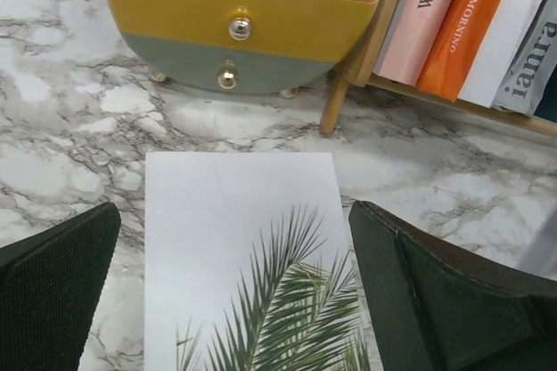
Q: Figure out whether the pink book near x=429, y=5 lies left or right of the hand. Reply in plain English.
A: I'm going with right.
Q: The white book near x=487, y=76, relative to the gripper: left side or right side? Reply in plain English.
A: Should be right.
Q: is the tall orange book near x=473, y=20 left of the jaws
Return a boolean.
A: False
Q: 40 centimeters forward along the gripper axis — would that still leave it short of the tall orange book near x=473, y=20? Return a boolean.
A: False
